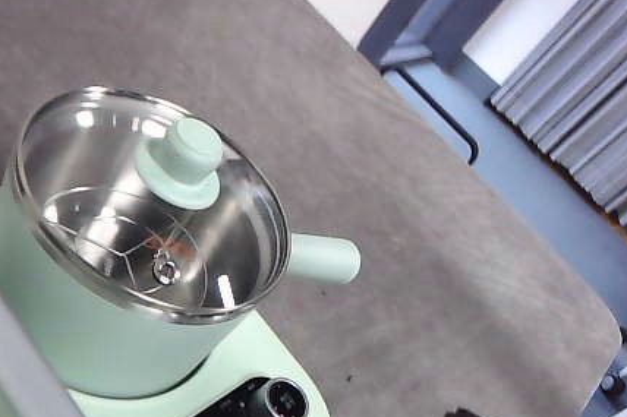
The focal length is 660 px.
Question: Of right or left, which half of the picture lacks the lid?
Answer: Right.

Question: Suppose the arm on whichever side of the frame is closer handles the lid. Is that the left-side arm?
Answer: Yes.

